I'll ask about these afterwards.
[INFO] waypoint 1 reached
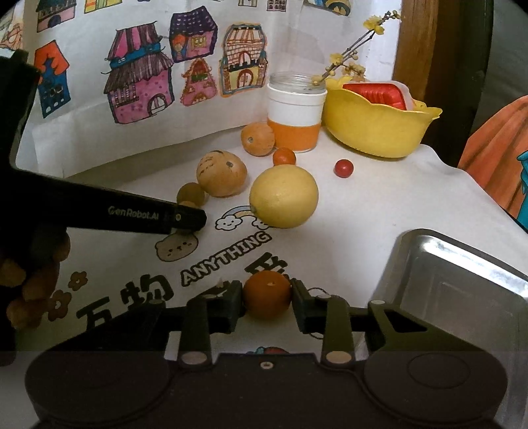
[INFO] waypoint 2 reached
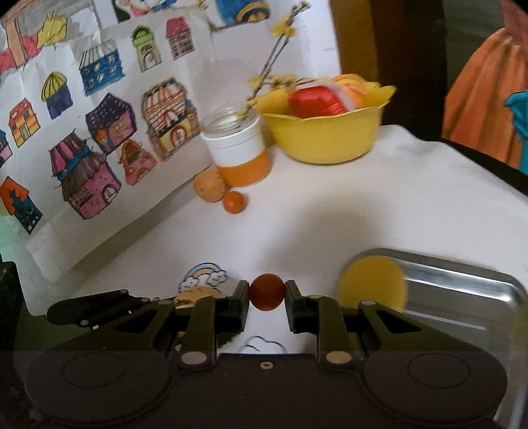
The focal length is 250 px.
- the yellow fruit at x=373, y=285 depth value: 166 mm.
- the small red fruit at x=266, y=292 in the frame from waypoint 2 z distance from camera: 137 mm.
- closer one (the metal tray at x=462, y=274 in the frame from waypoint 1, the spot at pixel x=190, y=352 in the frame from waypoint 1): The spot at pixel x=190, y=352 in the frame from waypoint 1.
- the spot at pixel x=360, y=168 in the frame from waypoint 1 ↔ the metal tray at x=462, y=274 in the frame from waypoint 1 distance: 202 mm.
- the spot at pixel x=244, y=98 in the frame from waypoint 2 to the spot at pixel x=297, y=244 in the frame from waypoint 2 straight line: 258 mm.
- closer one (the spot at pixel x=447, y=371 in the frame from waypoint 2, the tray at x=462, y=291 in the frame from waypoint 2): The spot at pixel x=447, y=371 in the frame from waypoint 2.
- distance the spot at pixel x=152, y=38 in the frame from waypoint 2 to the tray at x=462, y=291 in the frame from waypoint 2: 450 mm.
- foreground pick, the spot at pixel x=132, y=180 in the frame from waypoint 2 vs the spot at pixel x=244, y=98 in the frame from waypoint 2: The spot at pixel x=132, y=180 in the frame from waypoint 2.
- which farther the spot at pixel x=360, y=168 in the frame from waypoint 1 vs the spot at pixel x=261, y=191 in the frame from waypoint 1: The spot at pixel x=360, y=168 in the frame from waypoint 1.
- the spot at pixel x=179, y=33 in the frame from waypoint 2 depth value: 241 mm.
